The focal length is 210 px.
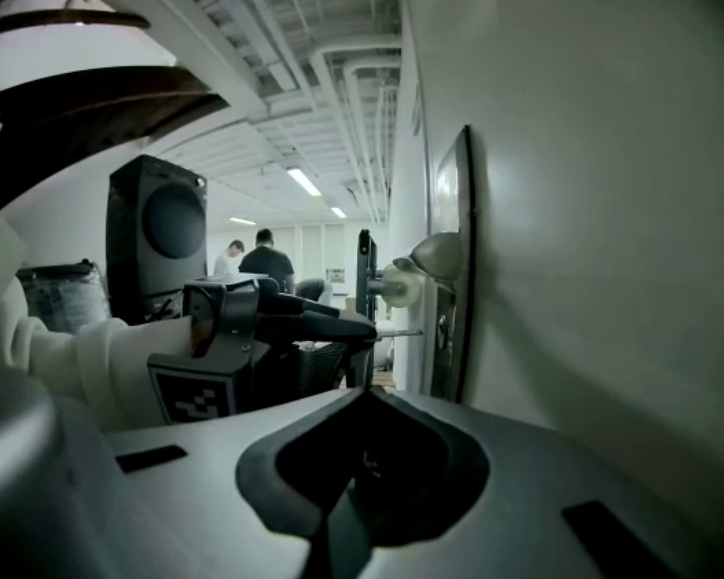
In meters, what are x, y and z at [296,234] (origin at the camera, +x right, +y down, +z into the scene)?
(-1.902, -1.571, 5.723)

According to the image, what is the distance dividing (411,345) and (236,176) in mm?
3808

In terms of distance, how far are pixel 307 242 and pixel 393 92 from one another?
4.847 metres

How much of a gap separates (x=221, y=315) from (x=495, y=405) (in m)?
0.212

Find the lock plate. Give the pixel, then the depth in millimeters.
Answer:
[445,319], 205 millimeters

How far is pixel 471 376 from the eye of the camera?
0.552ft

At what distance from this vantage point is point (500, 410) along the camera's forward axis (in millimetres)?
118

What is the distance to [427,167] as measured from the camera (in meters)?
0.350

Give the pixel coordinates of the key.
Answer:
(400,334)

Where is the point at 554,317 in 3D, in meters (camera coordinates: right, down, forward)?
(0.093, 0.014, 0.078)

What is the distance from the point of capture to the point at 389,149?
2165 millimetres

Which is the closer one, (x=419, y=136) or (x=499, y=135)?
(x=499, y=135)

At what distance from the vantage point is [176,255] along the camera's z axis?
1.068 metres

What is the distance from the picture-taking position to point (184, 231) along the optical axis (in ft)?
3.637

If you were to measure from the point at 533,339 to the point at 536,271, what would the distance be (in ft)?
0.122

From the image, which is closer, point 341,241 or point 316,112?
point 316,112

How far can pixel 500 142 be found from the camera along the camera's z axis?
10.7 cm

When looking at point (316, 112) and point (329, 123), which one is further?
point (329, 123)

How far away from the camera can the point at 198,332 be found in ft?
0.502
